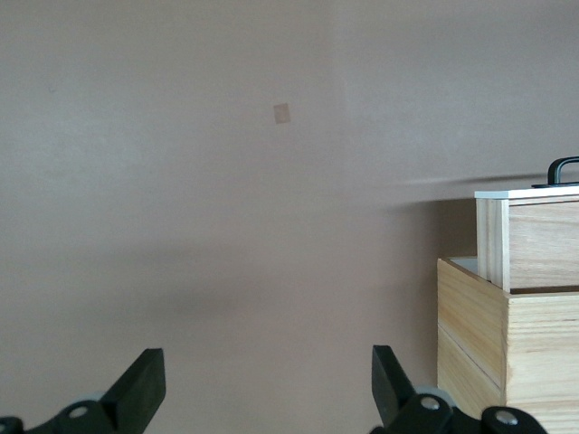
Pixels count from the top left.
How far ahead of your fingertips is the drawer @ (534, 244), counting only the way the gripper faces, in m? The drawer @ (534, 244): 0.261 m.
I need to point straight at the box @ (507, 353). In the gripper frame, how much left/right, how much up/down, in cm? The gripper should go 25.0 cm right and 10.5 cm down.
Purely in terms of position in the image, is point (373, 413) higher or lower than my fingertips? Point (373, 413) is lower in the image.
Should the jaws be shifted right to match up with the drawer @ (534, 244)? yes
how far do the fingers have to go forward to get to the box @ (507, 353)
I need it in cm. Close to 21.5 cm.
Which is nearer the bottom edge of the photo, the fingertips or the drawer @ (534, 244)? The fingertips are nearer the bottom of the photo than the drawer @ (534, 244).
